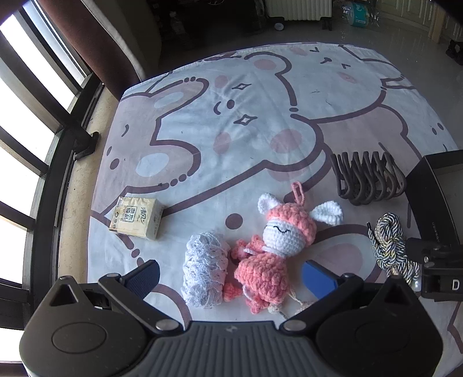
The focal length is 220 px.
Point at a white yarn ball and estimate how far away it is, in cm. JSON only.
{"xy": [206, 261], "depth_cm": 21.3}
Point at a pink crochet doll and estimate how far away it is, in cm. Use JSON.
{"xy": [290, 229], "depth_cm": 19.9}
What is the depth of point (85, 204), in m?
0.421
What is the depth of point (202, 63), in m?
0.423
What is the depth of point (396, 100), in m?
0.293
